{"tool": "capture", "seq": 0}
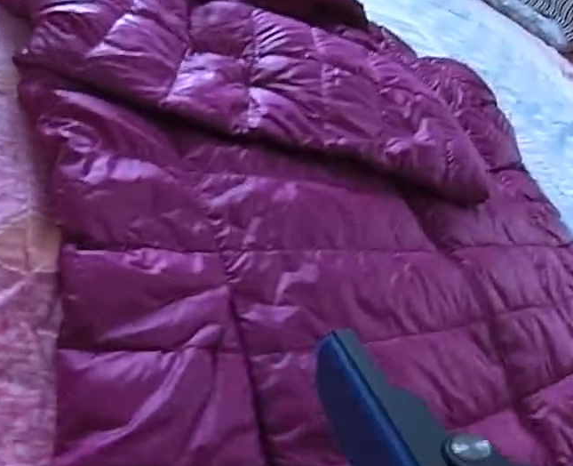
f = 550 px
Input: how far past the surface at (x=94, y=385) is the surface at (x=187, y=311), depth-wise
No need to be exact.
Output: 3 centimetres
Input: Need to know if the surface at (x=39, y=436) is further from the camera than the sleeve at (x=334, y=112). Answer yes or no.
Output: no
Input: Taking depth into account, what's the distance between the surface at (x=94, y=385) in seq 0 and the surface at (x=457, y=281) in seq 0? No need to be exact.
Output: 19 centimetres
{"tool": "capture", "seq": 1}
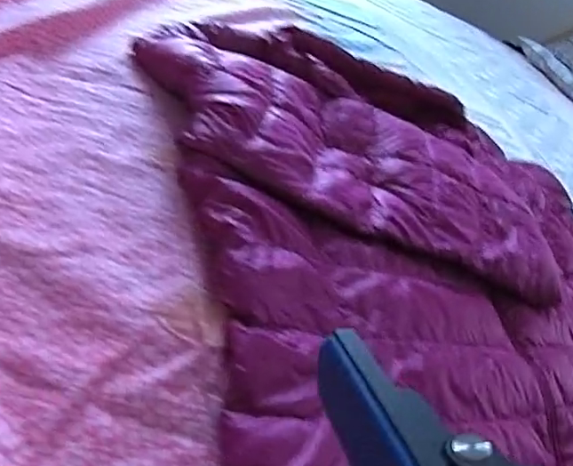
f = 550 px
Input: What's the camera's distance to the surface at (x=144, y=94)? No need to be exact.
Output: 34 centimetres
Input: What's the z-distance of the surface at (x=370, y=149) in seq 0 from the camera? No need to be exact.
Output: 29 centimetres
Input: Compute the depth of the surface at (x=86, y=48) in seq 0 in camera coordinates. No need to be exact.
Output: 23 centimetres
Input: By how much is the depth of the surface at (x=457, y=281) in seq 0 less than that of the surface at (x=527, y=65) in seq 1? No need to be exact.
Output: 122 centimetres
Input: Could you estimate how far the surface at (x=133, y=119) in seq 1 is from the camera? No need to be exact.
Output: 31 centimetres
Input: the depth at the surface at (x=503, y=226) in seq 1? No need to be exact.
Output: 37 centimetres
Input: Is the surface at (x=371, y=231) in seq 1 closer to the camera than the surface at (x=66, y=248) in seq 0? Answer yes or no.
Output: no
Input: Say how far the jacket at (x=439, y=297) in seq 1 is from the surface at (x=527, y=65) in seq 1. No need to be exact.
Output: 146 centimetres
